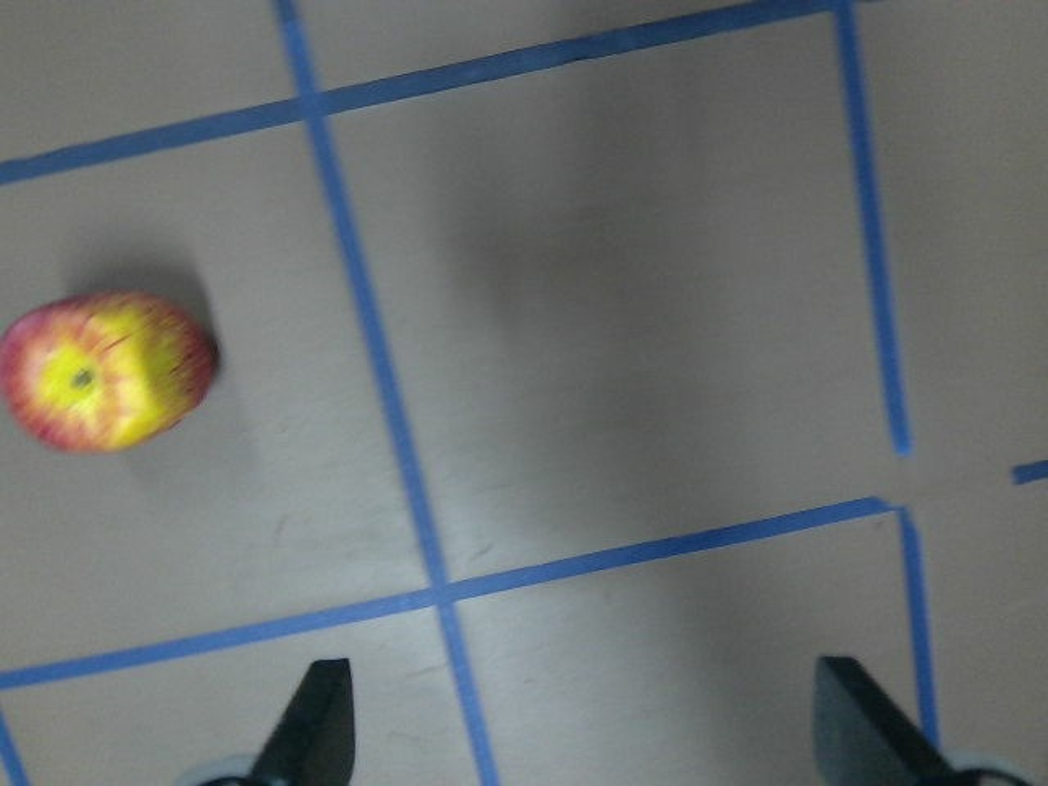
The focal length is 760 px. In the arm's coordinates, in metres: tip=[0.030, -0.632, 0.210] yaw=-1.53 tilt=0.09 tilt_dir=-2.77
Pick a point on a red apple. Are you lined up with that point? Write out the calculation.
Red apple: pixel (103, 369)
Going straight down, the gripper lands at: (540, 430)
Gap right in the picture: about -0.174 m
Gap up in the picture: about 0.043 m
Picture right, in the arm's axes = (cos(yaw), sin(yaw)) = (cos(-1.53), sin(-1.53)) = (0.041, -0.999)
Picture up, in the arm's axes = (-sin(yaw), cos(yaw)) = (0.999, 0.041)
Move = gap right * picture right + gap up * picture up = -0.174 * (0.041, -0.999) + 0.043 * (0.999, 0.041) = (0.036, 0.176) m
Goal = tip + move = (0.030, -0.632) + (0.036, 0.176) = (0.066, -0.456) m
Distance to move = sqrt(0.036^2 + 0.176^2) = 0.180 m
Lined up (within 0.02 m)? 0.180 >= 0.02, so no
